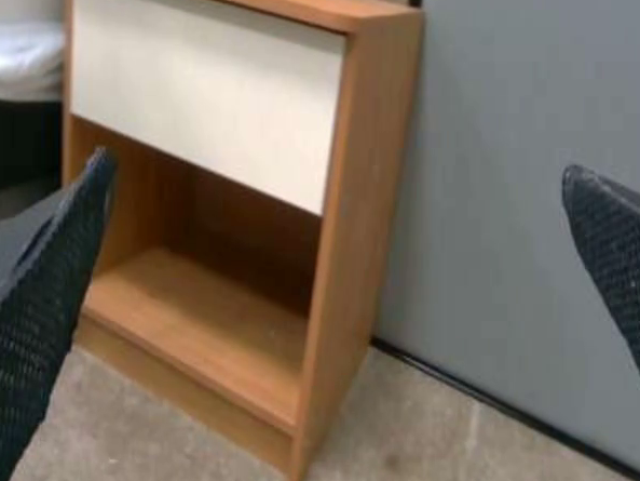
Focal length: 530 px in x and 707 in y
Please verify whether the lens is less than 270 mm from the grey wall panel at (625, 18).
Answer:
nope
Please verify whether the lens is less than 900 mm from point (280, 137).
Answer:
yep
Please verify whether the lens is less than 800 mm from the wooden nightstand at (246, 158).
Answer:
yep
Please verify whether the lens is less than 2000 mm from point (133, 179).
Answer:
yep
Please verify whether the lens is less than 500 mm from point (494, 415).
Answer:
nope
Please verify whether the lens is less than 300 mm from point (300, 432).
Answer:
nope
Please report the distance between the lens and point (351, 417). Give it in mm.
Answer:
The distance between the lens and point (351, 417) is 741 mm.
